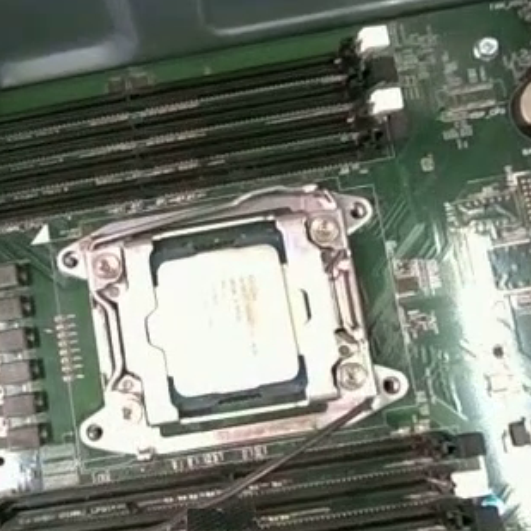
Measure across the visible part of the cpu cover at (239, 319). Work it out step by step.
True size ≈ 8.3 cm
Endpoints: (97, 338), (359, 304)
Size in the image = sqrt((359 - 97)^2 + (338 - 304)^2) = 264 px
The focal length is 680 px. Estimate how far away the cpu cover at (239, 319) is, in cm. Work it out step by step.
Depth = focal length * true size / size in the image = 680 * 8.3 / 264 = 21.4 cm
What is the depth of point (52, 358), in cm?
22.0
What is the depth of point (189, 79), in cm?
22.4
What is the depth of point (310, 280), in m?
0.211
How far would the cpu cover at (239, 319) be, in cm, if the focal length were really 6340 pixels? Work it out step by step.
Depth = focal length * true size / size in the image = 6340 * 8.3 / 264 = 199.3 cm
